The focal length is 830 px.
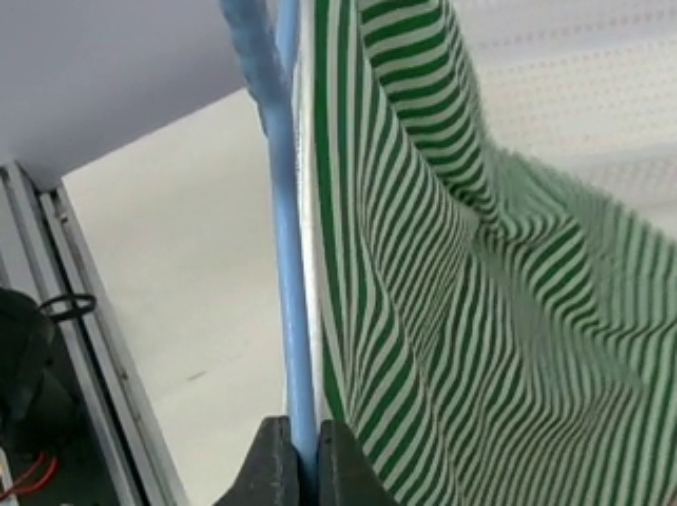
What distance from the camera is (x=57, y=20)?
29.46 inches

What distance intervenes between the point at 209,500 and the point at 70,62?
0.440 meters

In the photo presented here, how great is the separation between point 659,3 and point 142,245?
504mm

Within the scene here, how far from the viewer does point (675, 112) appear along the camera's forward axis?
71.0 cm

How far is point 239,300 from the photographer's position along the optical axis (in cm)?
67.9

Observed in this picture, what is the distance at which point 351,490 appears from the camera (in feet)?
0.336

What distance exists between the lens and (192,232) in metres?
0.732

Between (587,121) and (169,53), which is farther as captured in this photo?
(169,53)

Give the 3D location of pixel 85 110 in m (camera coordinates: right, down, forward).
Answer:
(-0.250, -0.139, 0.825)

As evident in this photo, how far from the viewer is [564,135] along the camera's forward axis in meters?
0.717

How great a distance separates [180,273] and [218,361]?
99 mm

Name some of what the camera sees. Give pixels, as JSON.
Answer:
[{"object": "thin blue wire hanger", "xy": [245, 26]}]

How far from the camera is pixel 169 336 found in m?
0.671

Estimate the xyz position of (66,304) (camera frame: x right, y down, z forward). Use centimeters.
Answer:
(-23.2, 4.4, 69.6)

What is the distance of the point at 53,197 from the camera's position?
2.673 feet

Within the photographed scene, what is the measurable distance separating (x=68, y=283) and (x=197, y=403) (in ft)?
0.617
